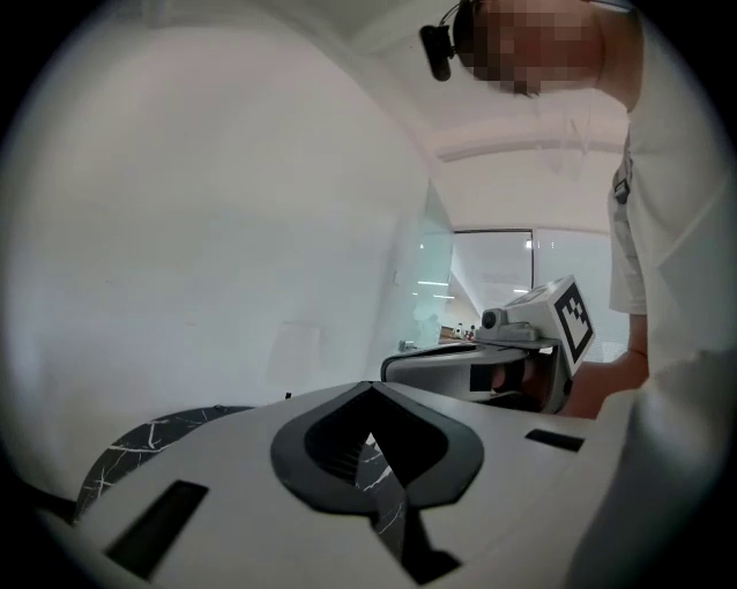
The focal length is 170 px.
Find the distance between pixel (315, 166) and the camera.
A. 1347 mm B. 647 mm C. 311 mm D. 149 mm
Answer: B.
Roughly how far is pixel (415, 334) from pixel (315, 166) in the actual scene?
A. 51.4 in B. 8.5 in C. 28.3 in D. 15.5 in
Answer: A.
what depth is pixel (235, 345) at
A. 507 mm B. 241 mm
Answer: A.
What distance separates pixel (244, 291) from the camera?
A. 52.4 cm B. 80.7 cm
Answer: A.
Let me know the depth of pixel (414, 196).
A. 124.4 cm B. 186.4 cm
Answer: A.
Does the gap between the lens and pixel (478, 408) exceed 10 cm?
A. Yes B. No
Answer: B.
